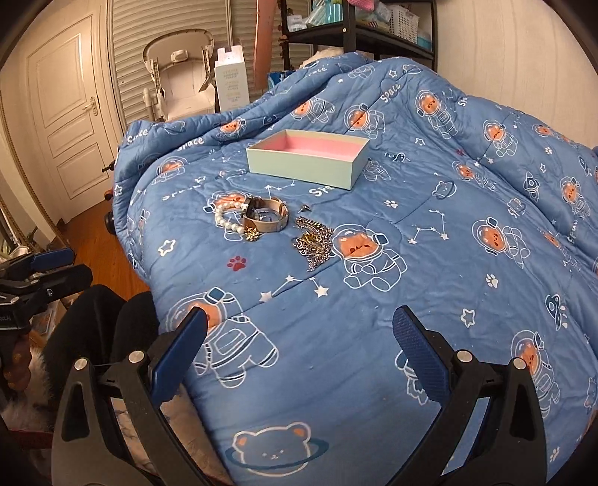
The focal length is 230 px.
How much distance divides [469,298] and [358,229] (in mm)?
166

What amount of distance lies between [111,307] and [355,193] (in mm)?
455

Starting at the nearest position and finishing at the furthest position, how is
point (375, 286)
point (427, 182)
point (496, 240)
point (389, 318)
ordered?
point (389, 318) → point (375, 286) → point (496, 240) → point (427, 182)

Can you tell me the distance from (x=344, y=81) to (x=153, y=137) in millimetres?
500

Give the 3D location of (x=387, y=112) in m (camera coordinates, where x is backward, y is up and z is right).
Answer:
(-0.481, 0.323, 0.223)

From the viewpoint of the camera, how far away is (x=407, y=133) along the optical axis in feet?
1.592

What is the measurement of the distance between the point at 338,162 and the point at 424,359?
313 millimetres

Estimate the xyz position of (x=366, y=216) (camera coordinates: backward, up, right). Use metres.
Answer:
(-0.313, 0.035, 0.095)

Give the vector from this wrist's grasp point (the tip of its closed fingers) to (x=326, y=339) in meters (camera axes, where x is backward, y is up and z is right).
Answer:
(-0.049, -0.045, 0.022)

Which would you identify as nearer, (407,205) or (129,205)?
(407,205)

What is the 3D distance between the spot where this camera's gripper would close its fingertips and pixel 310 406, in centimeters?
8.2

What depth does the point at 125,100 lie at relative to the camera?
101.4 centimetres

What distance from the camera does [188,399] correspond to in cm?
13.4

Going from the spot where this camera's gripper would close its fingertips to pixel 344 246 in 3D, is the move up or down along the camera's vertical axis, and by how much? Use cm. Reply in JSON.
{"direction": "up", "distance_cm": 3.1}

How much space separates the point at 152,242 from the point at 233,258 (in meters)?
0.142

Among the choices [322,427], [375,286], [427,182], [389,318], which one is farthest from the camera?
[427,182]

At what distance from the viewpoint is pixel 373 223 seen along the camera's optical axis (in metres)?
0.301

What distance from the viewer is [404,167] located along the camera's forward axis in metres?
0.429

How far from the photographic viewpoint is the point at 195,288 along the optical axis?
0.713ft

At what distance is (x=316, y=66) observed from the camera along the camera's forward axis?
57.7cm

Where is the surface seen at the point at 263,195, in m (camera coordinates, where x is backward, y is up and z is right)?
(-0.355, 0.072, -0.055)

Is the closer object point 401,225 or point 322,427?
point 322,427

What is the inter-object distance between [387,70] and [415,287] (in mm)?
556

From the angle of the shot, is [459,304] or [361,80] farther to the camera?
[361,80]

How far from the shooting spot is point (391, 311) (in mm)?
196

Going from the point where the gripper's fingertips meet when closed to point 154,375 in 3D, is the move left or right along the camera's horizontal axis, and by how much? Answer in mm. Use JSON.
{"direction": "left", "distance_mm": 51}

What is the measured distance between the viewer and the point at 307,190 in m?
0.359
